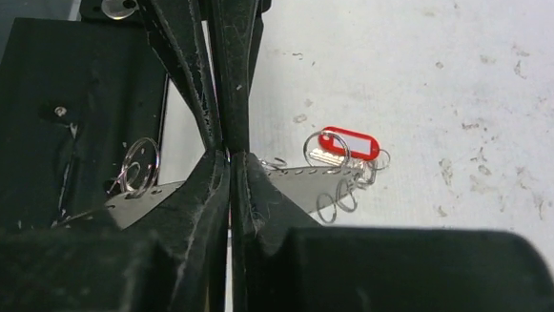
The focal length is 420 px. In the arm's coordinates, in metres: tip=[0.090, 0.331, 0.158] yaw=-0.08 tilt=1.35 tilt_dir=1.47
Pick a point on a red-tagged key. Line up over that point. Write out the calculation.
Red-tagged key: at (363, 145)
Going straight down, the gripper lands at: (216, 241)
Gap right in the image ≈ 0.116 m
Gap up in the image ≈ 0.075 m
Image right, in the arm's axes = (cos(yaw), sin(yaw)) = (cos(-0.08), sin(-0.08)) = (0.997, -0.080)
Image up, in the arm's axes = (-sin(yaw), cos(yaw)) = (0.080, 0.997)
Move = gap right × image right + gap up × image up = 0.116 × (0.997, -0.080) + 0.075 × (0.080, 0.997) = (0.122, 0.065) m
Goal = tip + move = (0.090, 0.331) + (0.122, 0.065) = (0.212, 0.396) m
Distance to move = √(0.122² + 0.065²) = 0.138 m
Lined up already (within 0.02 m)? 0.138 ≥ 0.02, so no
